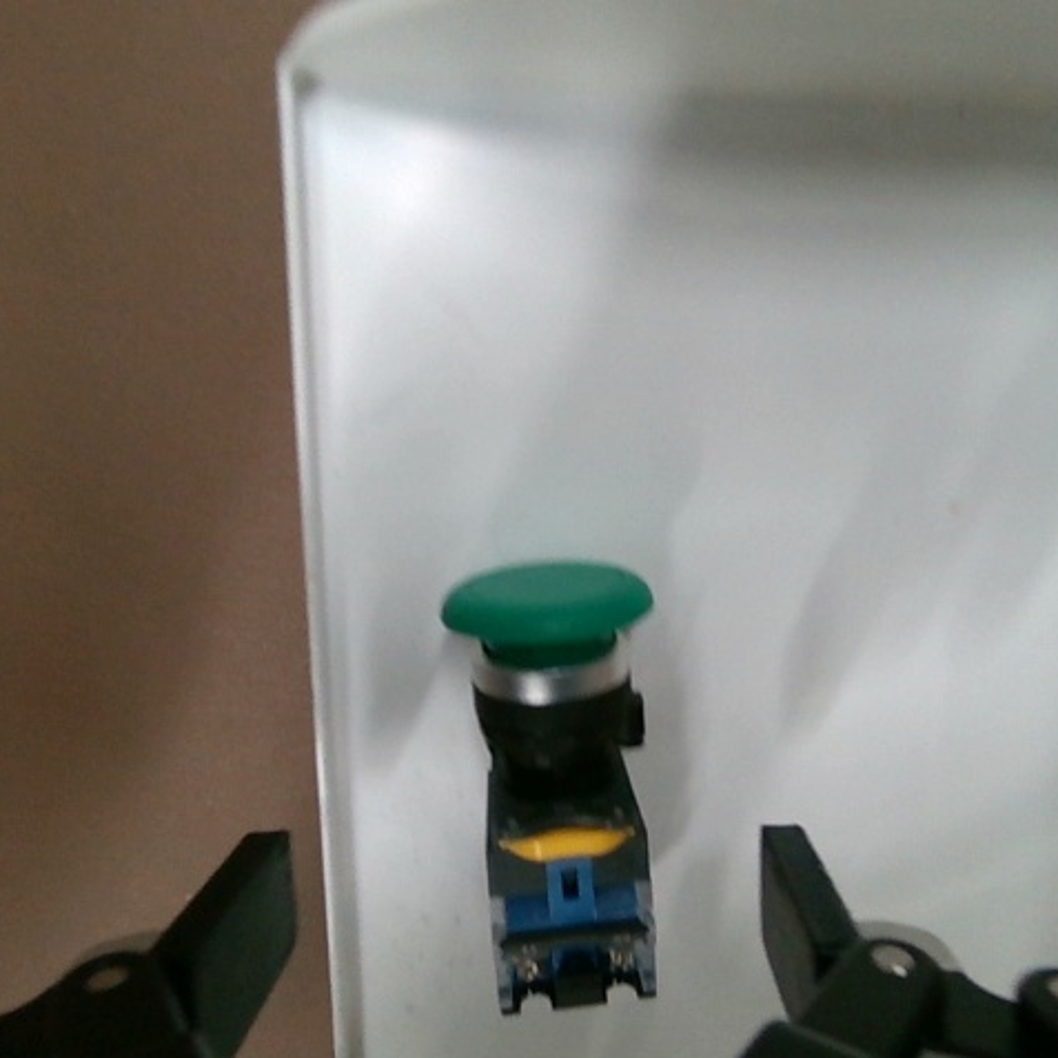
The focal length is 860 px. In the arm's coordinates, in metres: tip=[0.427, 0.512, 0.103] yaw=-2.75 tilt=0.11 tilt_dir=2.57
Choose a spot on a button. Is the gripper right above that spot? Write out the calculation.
Button: pixel (548, 753)
Where the gripper would land: (523, 739)
Offset right in the image ≈ 0.006 m
Offset up in the image ≈ -0.004 m
Image right, in the arm's axes = (cos(yaw), sin(yaw)) = (cos(-2.75), sin(-2.75)) = (-0.924, -0.382)
Image up, in the arm's axes = (-sin(yaw), cos(yaw)) = (0.382, -0.924)
Move = offset right × image right + offset up × image up = 0.006 × (-0.924, -0.382) + (-0.004) × (0.382, -0.924) = (-0.007, 0.001) m
Goal = tip + move = (0.427, 0.512) + (-0.007, 0.001) = (0.420, 0.513) m
Distance to move = √((-0.007)² + 0.001²) = 0.007 m
Lined up (within 0.02 m)? 0.007 < 0.02, so yes
